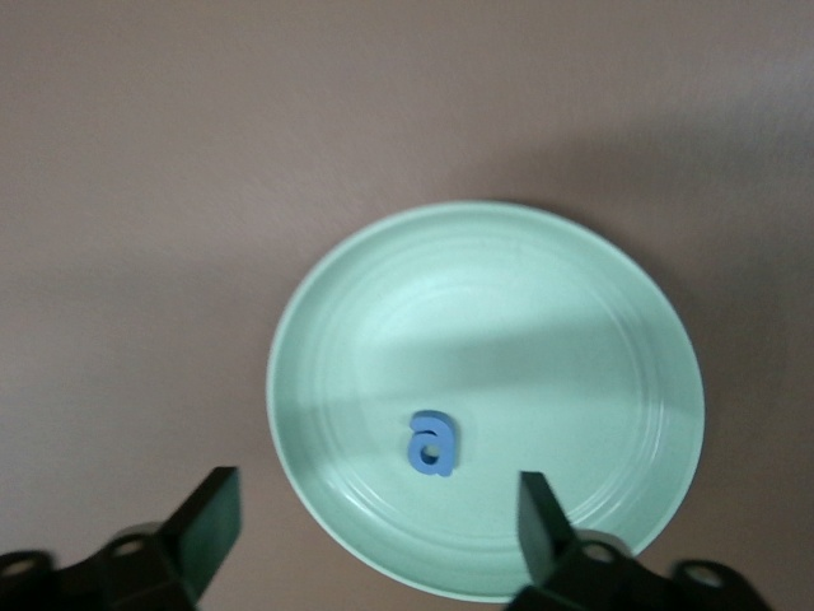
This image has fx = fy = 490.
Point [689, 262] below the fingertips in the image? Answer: no
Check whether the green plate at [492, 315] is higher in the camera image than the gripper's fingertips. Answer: yes
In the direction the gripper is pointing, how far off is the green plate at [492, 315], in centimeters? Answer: 8
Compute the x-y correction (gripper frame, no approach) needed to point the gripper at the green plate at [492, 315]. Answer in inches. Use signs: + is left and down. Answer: [-2, -2]
